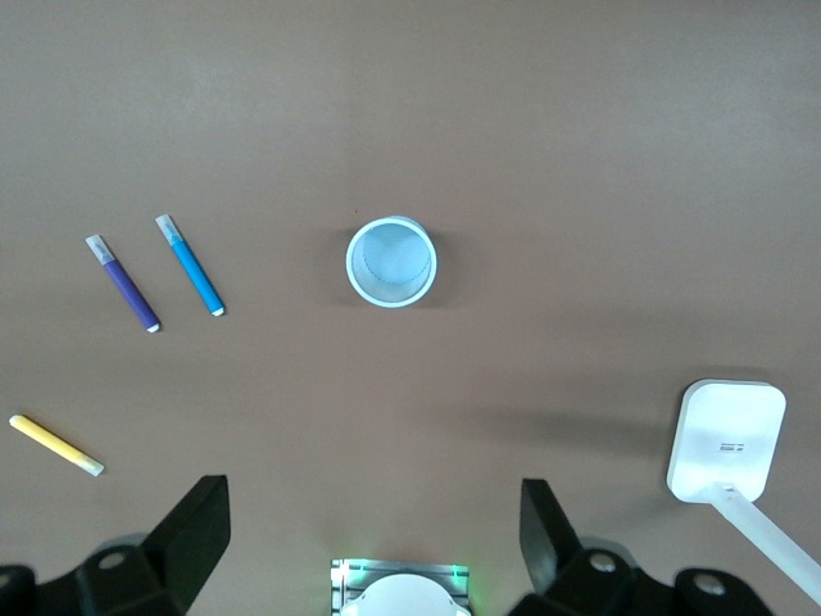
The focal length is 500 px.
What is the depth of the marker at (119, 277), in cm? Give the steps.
Actual size ≈ 13.4 cm
Opposite edges: (92, 236), (156, 330)
Apparent size = √((156 - 92)² + (330 - 236)²) = 114 px
Distance from the camera = focal length · actual size / apparent size = 500 · 13.4 / 114 = 58.8 cm
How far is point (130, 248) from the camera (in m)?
0.598
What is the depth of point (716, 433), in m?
0.619
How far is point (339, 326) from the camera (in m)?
0.616
